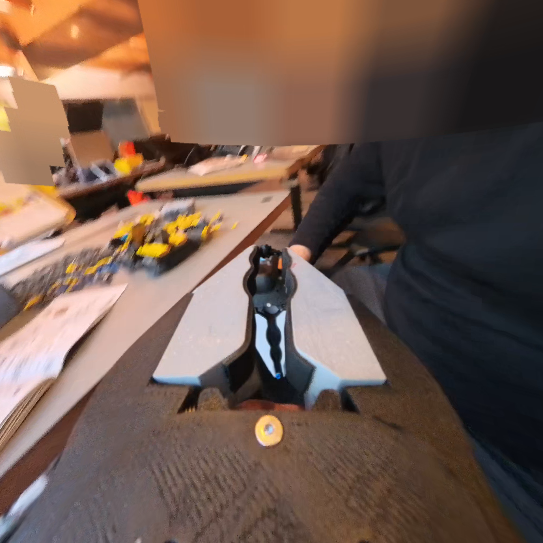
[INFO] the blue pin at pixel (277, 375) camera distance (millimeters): 326
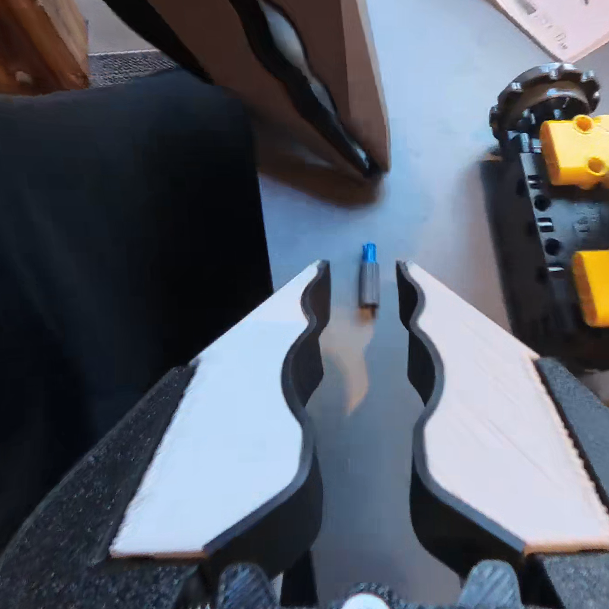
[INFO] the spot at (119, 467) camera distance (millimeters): 78
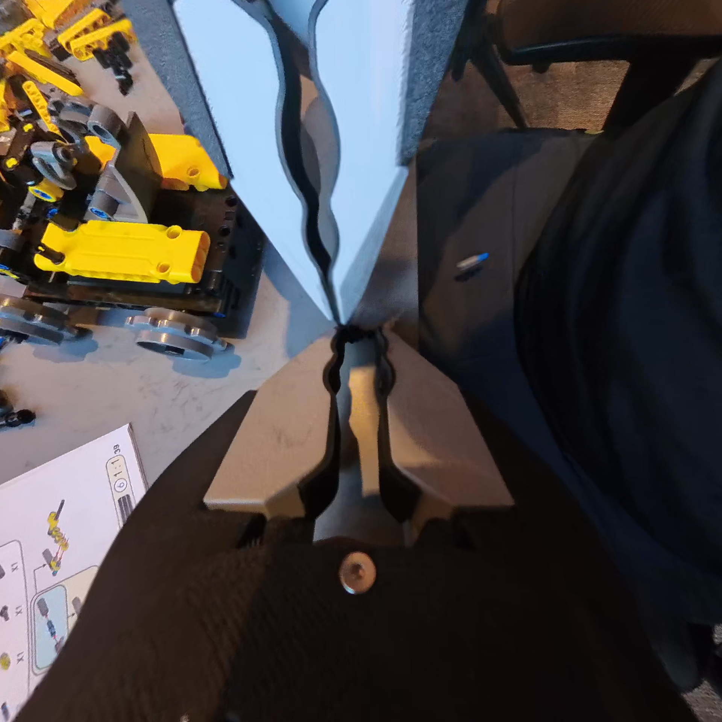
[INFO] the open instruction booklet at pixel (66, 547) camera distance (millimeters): 137
